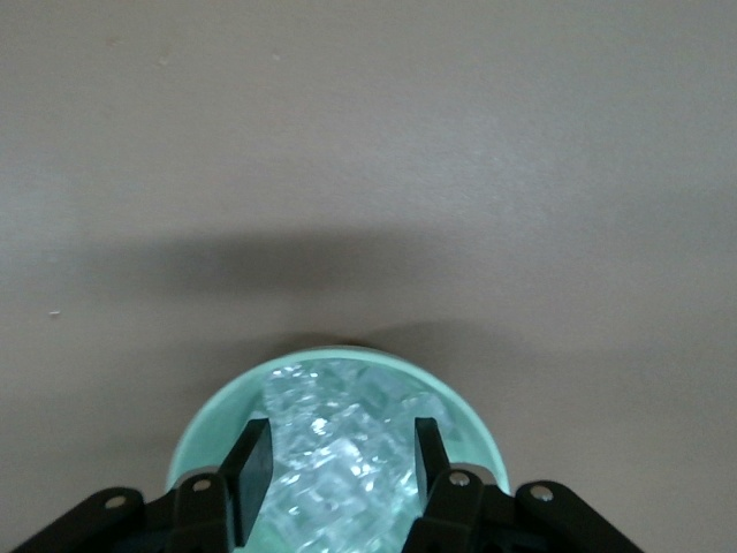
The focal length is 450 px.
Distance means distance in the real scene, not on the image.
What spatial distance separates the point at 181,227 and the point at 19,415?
0.131m

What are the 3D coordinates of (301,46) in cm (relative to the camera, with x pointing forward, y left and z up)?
(20.5, 3.2, 10.7)

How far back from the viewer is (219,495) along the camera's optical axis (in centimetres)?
10.9

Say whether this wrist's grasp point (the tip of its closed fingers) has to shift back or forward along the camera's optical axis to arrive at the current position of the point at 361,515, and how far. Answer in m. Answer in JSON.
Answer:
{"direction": "forward", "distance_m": 0.039}

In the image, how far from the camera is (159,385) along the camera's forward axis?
0.739 feet

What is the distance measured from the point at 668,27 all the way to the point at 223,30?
0.205 m

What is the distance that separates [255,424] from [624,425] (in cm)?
18.8

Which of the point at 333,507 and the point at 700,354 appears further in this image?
the point at 700,354

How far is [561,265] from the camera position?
0.217 metres

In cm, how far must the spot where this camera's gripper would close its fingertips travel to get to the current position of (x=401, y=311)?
7.5

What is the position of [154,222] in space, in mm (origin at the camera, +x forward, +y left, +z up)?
(215, 105, 27)

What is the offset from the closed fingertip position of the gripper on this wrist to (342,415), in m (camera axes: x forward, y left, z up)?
(0.033, 0.002, -0.001)

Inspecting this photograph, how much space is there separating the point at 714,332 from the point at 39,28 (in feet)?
1.165

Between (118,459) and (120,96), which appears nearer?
(120,96)

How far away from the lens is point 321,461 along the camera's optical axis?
200 millimetres

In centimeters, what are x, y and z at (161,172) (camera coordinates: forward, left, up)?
(21.2, 10.0, 5.1)

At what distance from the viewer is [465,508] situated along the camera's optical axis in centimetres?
10.2

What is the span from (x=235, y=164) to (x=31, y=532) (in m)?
0.224

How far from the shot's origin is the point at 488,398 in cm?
22.5

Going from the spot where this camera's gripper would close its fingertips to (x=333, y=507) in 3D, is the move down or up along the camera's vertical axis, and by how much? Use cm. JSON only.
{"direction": "down", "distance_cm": 4.5}

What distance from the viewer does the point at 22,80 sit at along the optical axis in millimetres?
207

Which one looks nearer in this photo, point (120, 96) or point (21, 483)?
point (120, 96)

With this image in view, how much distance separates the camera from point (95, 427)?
228 millimetres

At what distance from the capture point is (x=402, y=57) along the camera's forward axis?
0.205 metres

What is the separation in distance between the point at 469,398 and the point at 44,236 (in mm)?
225
